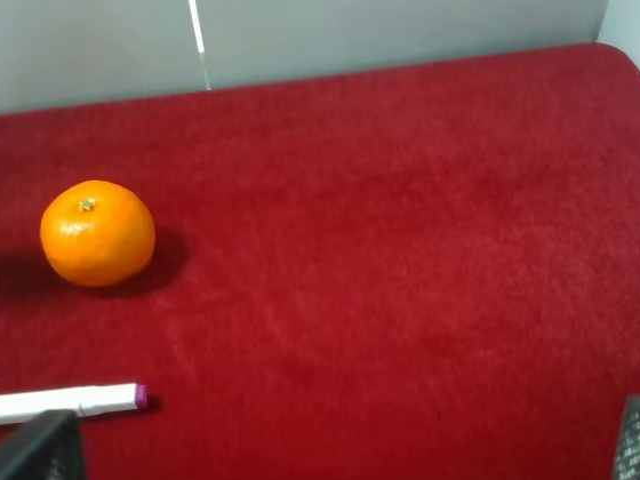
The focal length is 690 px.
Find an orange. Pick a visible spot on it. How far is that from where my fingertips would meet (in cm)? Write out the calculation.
Where the fingertips would meet: at (347, 455), depth: about 12.0 cm
Orange: at (98, 234), depth: about 45.5 cm
Forward = object depth - fingertip depth = 45.5 - 12.0 = 33.5 cm
Right of the fingertips: about -15.1 cm
Down from the fingertips: about -6.0 cm
Distance = sqrt(forward^2 + right^2 + down^2) = sqrt(33.5^2 + (-15.1)^2 + (-6.0)^2) = 37.2 cm
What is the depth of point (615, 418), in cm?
41.0
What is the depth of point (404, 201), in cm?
54.1
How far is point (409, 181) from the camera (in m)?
0.557
